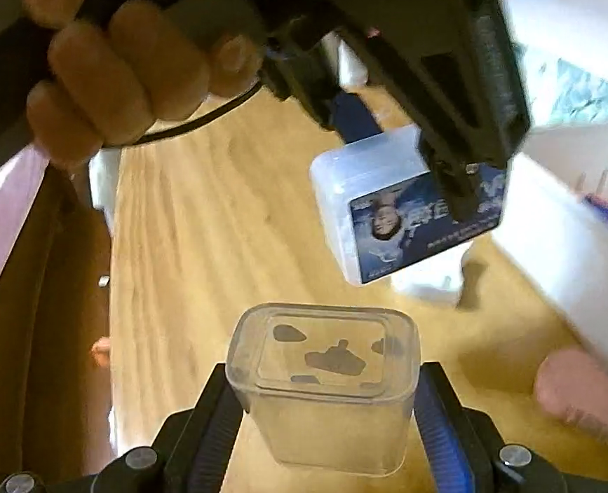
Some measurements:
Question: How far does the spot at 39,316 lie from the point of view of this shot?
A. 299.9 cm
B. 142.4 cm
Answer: B.

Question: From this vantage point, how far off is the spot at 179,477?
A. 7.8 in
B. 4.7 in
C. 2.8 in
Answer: C.

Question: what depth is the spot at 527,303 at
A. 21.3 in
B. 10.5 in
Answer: B.

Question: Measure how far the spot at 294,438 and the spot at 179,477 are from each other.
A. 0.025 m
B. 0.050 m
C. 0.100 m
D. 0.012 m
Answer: B.

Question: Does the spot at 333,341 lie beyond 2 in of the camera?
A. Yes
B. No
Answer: A.

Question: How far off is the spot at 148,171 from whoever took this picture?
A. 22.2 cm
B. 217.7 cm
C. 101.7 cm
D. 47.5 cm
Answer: D.

